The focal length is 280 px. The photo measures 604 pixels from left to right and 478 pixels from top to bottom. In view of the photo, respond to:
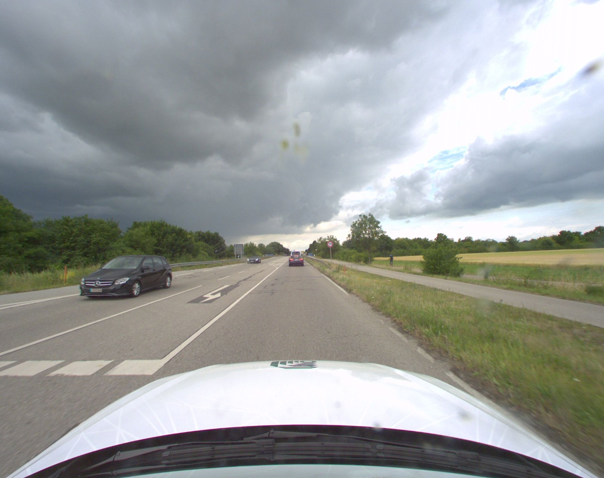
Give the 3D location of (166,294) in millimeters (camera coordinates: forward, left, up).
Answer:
(10584, 5293, -2126)

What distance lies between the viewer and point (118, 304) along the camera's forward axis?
28.1 feet

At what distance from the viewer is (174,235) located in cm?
3985

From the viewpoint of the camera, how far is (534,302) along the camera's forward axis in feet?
27.4

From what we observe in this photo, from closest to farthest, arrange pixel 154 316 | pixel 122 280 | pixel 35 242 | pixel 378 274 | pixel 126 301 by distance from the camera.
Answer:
pixel 154 316 → pixel 126 301 → pixel 122 280 → pixel 378 274 → pixel 35 242

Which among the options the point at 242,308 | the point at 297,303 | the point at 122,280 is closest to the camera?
the point at 242,308

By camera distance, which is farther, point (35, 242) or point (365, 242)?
point (365, 242)

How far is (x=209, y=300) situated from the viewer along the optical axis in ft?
30.2

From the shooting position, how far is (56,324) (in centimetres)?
603

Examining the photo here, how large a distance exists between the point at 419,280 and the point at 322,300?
810 centimetres

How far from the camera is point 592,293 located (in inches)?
375

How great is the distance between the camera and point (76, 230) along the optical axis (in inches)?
1020

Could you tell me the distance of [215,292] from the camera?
36.4ft

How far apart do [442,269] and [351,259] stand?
2870cm

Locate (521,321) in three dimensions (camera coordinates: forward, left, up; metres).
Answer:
(5.70, -4.33, -1.62)

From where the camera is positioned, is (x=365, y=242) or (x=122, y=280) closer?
(x=122, y=280)

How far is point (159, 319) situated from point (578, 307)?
1062 centimetres

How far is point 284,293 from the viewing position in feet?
35.0

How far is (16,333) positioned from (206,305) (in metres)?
4.13

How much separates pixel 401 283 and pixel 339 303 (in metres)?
5.52

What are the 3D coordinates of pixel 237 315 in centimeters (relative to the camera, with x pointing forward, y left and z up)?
(680, 161, -188)

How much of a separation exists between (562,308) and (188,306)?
10.1 meters

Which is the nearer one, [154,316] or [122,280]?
[154,316]
